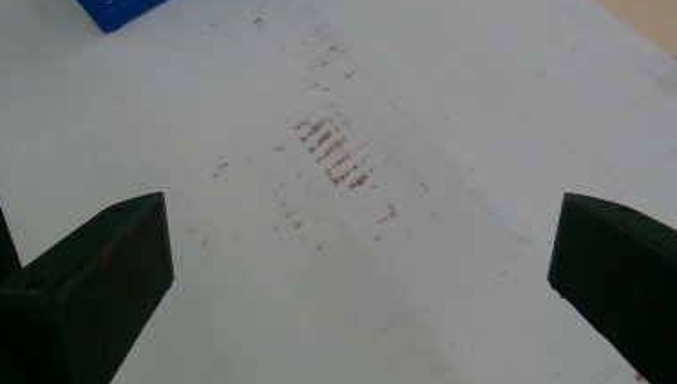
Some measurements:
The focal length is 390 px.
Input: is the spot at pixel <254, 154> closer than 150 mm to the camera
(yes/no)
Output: No
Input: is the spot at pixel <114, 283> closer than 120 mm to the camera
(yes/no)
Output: Yes
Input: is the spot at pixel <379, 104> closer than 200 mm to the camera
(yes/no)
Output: No
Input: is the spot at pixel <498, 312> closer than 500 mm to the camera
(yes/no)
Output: Yes
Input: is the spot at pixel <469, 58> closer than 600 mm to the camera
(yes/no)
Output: Yes
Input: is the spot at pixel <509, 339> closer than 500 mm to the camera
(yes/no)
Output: Yes
